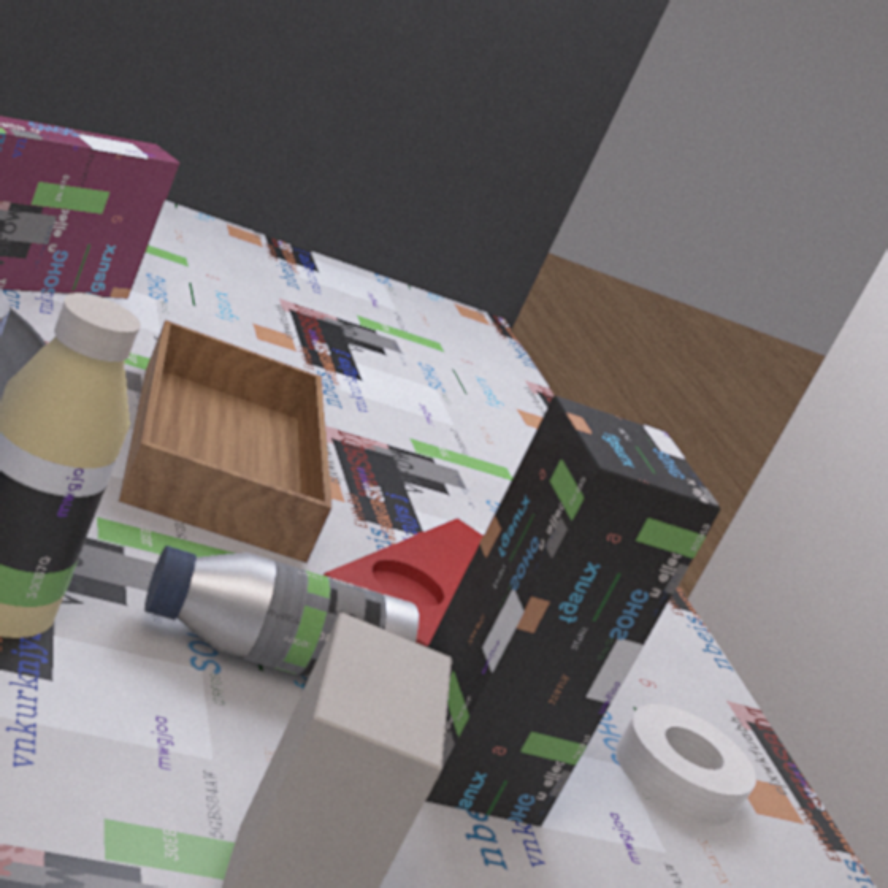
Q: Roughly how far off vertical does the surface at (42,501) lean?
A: About 0°
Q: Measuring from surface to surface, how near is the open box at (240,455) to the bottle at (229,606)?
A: About 7.5cm
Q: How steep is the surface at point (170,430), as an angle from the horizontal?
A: About 0°
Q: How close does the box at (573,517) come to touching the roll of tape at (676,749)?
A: About 6.1cm
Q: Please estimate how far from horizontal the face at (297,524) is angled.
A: About 90°
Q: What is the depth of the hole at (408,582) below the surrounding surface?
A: About 0.8cm
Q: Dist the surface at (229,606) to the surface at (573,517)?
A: About 15.8cm
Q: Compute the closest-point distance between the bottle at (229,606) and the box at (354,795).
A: About 9.7cm
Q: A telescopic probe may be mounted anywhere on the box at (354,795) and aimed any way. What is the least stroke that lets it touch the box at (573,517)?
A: About 6.6cm
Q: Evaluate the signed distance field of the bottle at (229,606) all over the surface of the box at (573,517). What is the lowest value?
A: About 0.9cm
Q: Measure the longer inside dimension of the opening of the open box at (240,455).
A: About 16.8cm
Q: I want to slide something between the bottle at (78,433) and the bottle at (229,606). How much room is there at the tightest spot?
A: About 3.5cm
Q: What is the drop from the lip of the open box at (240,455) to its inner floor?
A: About 3.0cm
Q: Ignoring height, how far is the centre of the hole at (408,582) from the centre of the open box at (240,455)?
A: About 13.7cm
